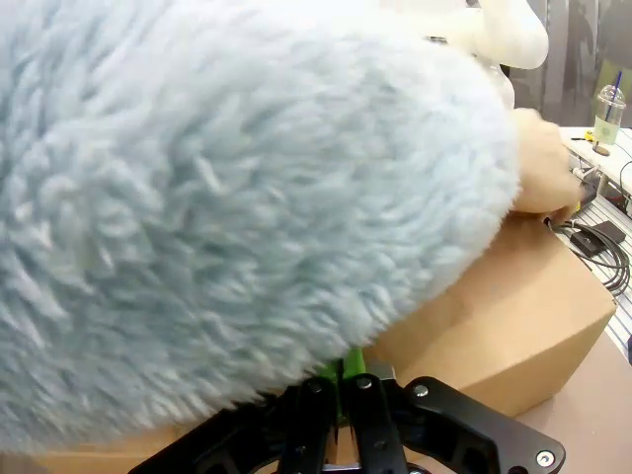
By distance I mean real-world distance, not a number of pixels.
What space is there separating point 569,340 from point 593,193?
0.73 metres

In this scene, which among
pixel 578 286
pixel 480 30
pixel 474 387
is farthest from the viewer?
pixel 480 30

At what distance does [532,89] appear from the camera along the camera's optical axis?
9.328ft

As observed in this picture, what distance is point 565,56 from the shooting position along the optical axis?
2.24 m

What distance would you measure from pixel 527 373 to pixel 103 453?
0.716ft

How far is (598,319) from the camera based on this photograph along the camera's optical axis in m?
0.15

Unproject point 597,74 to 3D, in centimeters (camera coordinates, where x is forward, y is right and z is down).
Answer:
(198.2, 229.4, -134.1)

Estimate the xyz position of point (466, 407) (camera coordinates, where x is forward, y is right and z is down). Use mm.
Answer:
(83, 41, 45)

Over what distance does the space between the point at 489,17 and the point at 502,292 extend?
578 millimetres

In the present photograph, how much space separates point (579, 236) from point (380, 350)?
63.2cm

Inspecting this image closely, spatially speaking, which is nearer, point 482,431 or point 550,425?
point 482,431

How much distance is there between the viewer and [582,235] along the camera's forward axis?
56.4cm

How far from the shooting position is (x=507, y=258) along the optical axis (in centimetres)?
20.5

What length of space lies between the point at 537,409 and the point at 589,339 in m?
0.08

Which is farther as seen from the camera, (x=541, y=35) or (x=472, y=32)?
(x=472, y=32)

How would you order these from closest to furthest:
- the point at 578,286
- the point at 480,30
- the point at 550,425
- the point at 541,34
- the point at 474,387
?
the point at 474,387 → the point at 578,286 → the point at 550,425 → the point at 541,34 → the point at 480,30

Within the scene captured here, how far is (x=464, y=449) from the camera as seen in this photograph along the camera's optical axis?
2.99 inches

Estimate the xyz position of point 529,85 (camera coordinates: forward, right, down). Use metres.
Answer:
(2.870, 2.158, -1.551)

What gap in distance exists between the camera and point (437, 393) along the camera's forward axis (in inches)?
3.56

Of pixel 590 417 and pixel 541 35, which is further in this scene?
pixel 541 35

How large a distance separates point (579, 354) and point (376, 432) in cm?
18.4

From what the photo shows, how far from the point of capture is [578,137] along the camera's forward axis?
0.82 metres

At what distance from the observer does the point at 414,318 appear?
0.18 m
